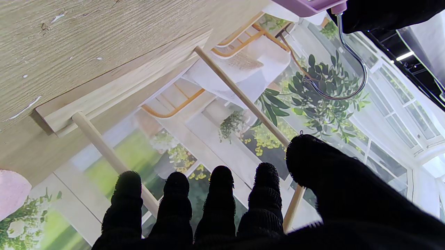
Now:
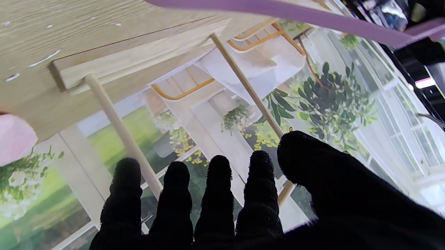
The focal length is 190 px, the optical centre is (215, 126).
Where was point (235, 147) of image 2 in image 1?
[236, 154]
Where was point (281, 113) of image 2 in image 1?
[276, 112]
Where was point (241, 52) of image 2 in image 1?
[226, 58]
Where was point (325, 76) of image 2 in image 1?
[312, 69]
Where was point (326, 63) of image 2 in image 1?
[311, 55]
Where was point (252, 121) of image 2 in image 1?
[248, 125]
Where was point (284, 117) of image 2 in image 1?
[279, 115]
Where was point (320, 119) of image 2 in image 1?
[314, 112]
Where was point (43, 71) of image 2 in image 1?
[26, 120]
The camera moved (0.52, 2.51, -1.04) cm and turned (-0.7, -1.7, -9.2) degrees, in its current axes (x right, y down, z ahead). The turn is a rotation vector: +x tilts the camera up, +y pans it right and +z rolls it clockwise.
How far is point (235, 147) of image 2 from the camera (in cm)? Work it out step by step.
In image 1: (236, 154)
Lens distortion: small
With the camera's turn undone = (236, 154) rotated by (0.7, 1.7, 9.2) degrees = (237, 155)
Shift in y = 155 − 147 = 8 px, too small to triangulate
Estimated depth ≈ 56.1 cm
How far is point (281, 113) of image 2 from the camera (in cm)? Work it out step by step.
In image 1: (276, 112)
Lens distortion: small
With the camera's turn undone = (276, 112) rotated by (0.7, 1.7, 9.2) degrees = (284, 120)
Shift in y = 120 − 113 = 7 px, too small to triangulate
Estimated depth ≈ 64.2 cm
